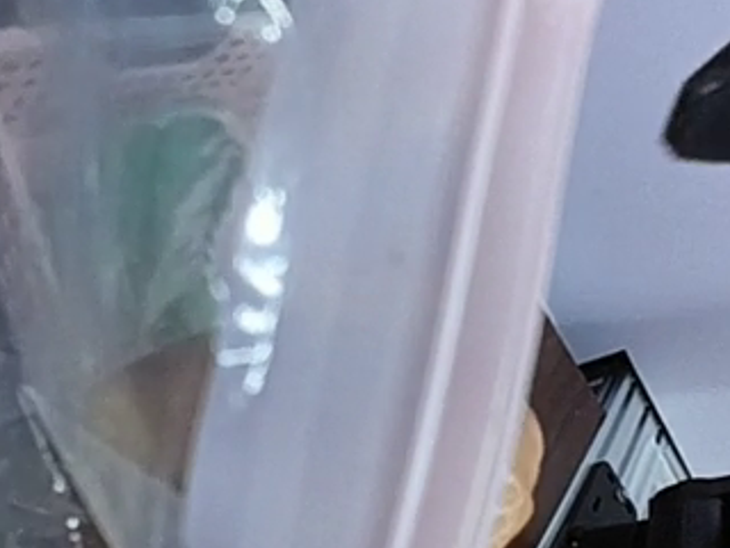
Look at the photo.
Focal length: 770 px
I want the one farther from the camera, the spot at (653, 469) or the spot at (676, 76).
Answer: The spot at (653, 469)
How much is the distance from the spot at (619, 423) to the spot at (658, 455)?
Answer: 6.8 centimetres
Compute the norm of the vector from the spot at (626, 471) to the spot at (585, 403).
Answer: 7.8 centimetres
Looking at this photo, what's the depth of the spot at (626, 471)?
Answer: 63.3 centimetres
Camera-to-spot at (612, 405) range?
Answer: 65.7 centimetres
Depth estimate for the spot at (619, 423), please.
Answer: 65.5 centimetres
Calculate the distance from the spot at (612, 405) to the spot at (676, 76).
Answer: 29.2 centimetres
